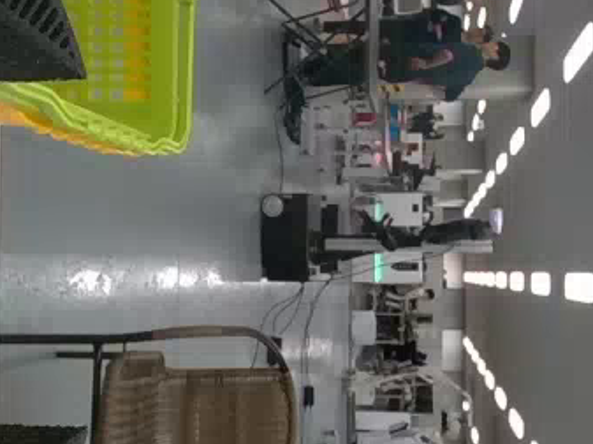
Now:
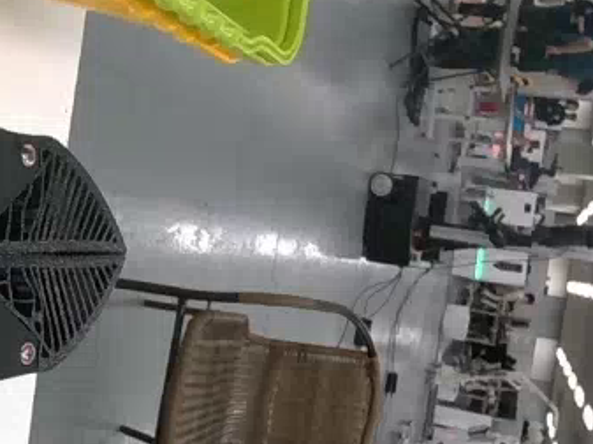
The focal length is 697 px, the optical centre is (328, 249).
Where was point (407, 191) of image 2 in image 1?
[298, 208]
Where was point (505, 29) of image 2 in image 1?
[369, 45]
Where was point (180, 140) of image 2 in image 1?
[71, 191]
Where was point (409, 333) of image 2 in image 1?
[319, 345]
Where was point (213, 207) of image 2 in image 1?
[113, 251]
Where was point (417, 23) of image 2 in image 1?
[287, 47]
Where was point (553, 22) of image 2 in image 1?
[412, 32]
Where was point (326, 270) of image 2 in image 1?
[229, 296]
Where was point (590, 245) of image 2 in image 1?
[474, 237]
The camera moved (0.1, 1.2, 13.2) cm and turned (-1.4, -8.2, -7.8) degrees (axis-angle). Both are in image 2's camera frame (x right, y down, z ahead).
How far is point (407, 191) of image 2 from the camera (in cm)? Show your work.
Same point in image 1: (298, 208)
Lens distortion: small
Without the rotation = (298, 208) rotated by (1.4, 8.2, 7.8) degrees = (405, 194)
Disparity in y = 194 − 191 = 3 px, too small to triangulate
Depth by eye ≈ 443.9 cm
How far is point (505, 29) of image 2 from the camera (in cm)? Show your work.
Same point in image 1: (369, 45)
Lens distortion: small
Without the rotation = (369, 45) rotated by (1.4, 8.2, 7.8) degrees = (501, 36)
Disparity in y = 36 − 29 = 7 px, too small to triangulate
Depth by eye ≈ 469.6 cm
